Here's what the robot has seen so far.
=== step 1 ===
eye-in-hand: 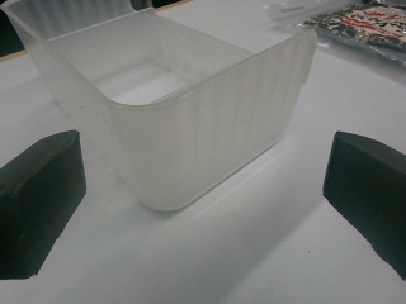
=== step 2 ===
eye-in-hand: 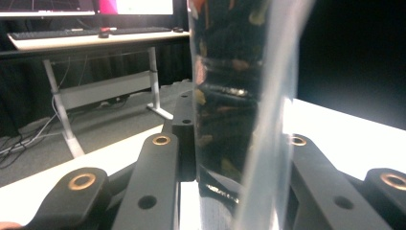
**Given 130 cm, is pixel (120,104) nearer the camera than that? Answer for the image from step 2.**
nope

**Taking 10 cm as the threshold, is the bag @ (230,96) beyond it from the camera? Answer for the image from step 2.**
nope

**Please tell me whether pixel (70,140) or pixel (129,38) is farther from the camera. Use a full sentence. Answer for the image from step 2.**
Comparing how far pixel (70,140) and pixel (129,38) are from the camera, the farther is pixel (70,140).

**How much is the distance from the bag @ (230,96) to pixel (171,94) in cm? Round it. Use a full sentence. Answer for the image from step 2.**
Between the bag @ (230,96) and pixel (171,94), the distance is 234 cm.

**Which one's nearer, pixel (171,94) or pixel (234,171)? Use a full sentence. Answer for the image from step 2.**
Checking pixel (171,94) against pixel (234,171), the one with less depth is pixel (234,171).

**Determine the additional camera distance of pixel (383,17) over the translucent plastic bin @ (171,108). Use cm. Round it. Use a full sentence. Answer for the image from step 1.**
Relative to the camera, pixel (383,17) is deeper than the translucent plastic bin @ (171,108) by 24 cm.

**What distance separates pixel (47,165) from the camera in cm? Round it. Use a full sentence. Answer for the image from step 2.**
The distance between the lens and pixel (47,165) is 136 cm.

